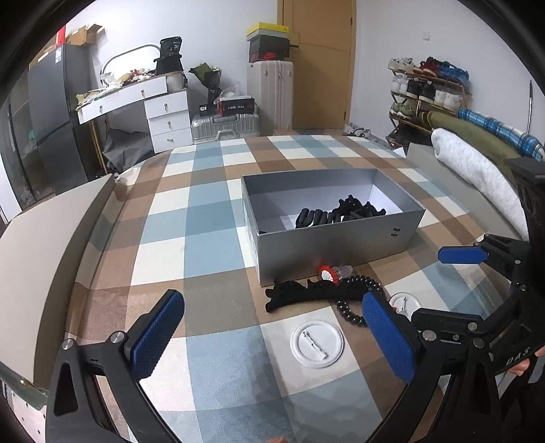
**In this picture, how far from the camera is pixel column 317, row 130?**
~212.6 centimetres

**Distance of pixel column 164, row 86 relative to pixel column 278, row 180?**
~154.1 centimetres

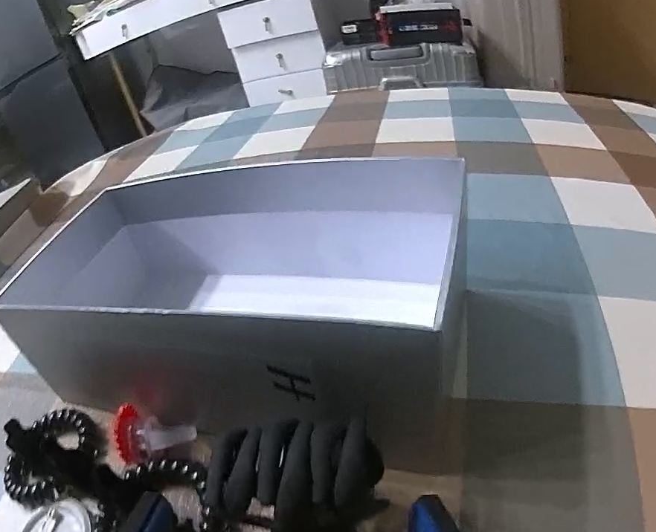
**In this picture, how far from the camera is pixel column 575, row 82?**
~178.1 centimetres

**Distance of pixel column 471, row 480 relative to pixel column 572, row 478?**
~3.5 centimetres

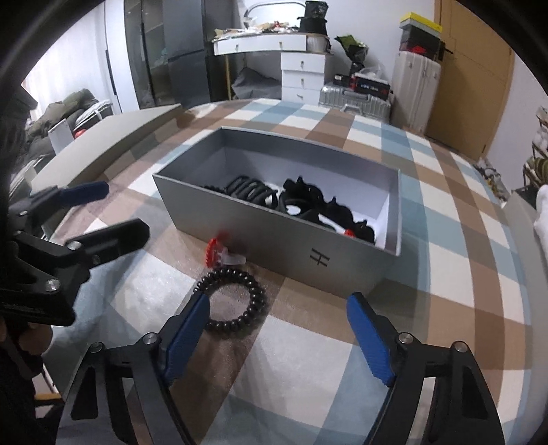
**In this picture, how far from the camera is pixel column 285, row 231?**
~12.2 centimetres

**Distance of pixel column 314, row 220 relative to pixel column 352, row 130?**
~31.1 centimetres

